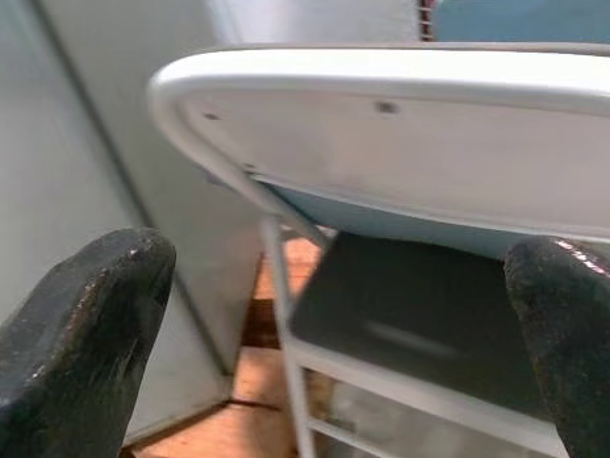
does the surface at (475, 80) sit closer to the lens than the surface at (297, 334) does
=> Yes
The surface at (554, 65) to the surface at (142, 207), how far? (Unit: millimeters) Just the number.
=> 491
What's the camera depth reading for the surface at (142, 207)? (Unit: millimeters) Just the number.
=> 610
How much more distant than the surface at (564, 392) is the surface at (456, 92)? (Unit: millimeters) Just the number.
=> 151
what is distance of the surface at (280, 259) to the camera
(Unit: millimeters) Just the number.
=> 629
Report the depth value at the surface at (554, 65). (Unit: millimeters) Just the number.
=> 215
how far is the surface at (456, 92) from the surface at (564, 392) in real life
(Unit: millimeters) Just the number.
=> 175
